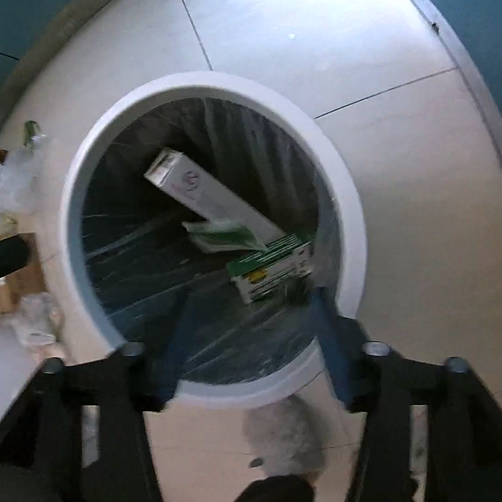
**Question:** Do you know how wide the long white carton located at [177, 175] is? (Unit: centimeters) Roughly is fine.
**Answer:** Roughly 3cm.

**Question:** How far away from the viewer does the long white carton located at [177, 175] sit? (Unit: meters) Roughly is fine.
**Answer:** Somewhere near 0.22m.

